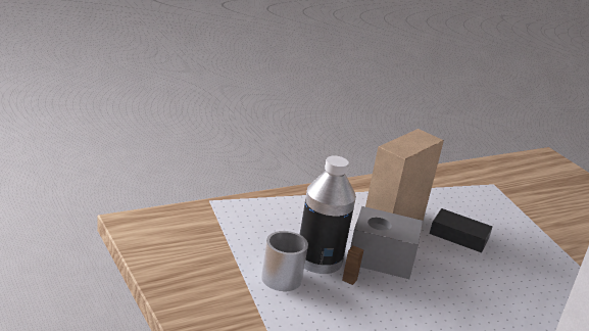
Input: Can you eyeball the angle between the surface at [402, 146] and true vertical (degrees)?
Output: 90
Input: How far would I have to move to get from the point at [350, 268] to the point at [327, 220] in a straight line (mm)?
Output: 76
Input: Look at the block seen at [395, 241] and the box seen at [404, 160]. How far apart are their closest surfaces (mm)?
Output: 5
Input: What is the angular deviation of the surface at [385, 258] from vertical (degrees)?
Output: 0
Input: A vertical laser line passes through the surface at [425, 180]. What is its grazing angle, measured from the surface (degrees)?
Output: 0
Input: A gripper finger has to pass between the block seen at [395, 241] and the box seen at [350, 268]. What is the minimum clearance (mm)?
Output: 29
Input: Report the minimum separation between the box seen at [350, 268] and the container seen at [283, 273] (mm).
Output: 57
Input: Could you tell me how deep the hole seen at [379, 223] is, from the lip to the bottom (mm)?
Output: 10
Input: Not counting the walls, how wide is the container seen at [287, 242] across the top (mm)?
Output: 48
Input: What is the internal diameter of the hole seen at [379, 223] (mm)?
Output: 34
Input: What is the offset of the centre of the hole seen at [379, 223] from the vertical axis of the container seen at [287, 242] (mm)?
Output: 151
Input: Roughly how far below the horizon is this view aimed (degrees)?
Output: 28
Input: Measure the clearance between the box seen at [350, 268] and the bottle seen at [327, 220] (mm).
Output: 16
